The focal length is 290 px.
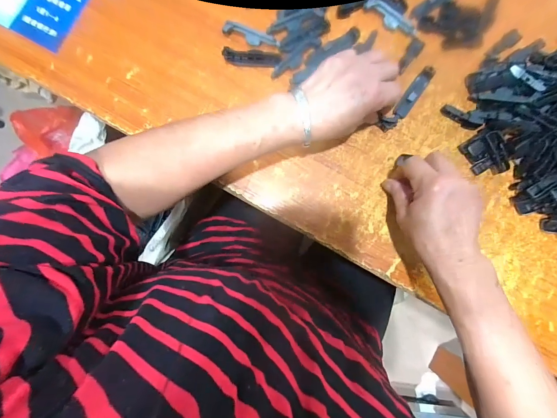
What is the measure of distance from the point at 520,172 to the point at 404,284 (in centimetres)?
20.4

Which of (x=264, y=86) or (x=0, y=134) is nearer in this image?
(x=264, y=86)

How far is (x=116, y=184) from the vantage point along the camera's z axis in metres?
0.242

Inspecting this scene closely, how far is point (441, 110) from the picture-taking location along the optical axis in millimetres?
376

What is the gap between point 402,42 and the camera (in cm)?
38.1

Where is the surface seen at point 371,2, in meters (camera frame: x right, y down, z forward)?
(0.121, -0.269, 0.375)

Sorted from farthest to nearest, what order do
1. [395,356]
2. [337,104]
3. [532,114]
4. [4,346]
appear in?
1. [395,356]
2. [532,114]
3. [337,104]
4. [4,346]

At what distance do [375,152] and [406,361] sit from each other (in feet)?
2.840

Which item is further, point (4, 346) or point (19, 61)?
point (19, 61)

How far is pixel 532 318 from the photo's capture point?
35.4 cm

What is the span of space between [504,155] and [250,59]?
338 millimetres

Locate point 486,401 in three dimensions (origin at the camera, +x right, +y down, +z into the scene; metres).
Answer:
(0.182, 0.169, 0.253)

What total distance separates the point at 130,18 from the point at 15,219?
34.1 cm

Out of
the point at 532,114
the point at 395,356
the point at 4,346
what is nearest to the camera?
the point at 4,346

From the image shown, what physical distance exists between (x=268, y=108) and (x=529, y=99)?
32.9 centimetres

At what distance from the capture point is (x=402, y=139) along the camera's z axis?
373 mm

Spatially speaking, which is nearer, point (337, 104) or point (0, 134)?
point (337, 104)

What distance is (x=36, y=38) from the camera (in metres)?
0.379

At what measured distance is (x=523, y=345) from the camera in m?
0.251

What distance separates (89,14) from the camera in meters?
0.388

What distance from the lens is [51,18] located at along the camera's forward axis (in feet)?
1.253

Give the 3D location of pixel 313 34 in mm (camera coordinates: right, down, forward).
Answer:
(46, -225, 373)

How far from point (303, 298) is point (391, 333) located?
0.807 meters
